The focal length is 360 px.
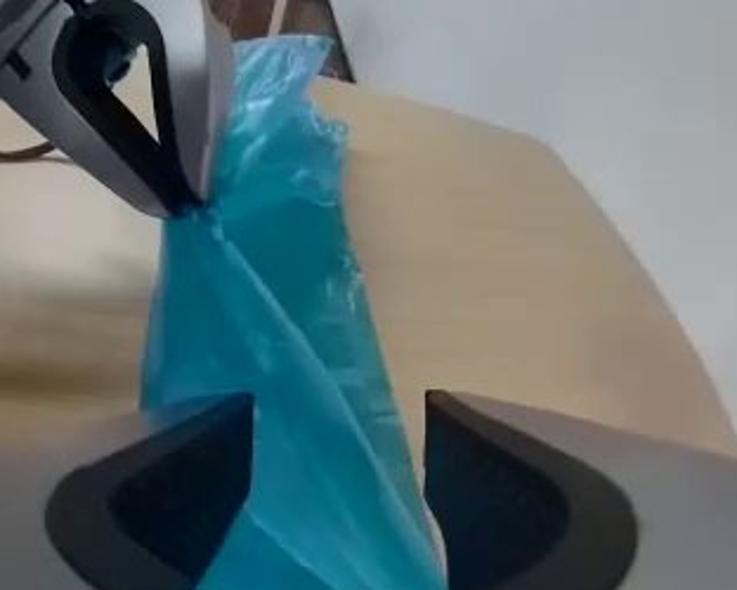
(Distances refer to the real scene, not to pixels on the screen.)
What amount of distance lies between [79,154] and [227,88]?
0.221 ft

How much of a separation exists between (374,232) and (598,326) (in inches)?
10.86

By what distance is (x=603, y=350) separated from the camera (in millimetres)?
356

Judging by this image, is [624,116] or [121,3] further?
[624,116]

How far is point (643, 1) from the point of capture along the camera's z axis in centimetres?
42.7

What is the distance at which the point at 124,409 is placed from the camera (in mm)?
177

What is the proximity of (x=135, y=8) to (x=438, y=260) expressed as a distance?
305mm

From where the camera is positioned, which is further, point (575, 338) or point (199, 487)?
point (575, 338)

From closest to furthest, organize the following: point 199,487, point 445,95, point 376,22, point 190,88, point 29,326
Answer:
1. point 199,487
2. point 190,88
3. point 29,326
4. point 445,95
5. point 376,22

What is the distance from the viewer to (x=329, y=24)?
2.84m

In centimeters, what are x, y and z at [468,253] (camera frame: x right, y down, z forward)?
(10.4, -4.1, 36.3)

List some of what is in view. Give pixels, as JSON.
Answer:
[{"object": "garbage bag", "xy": [291, 315]}]

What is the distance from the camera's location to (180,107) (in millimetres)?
110

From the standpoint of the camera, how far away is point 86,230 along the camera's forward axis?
0.22m

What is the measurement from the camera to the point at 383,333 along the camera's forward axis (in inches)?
10.71

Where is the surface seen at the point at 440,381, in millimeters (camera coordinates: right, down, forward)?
(53, 65, 268)

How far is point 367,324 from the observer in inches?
10.49

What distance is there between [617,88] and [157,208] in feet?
2.51
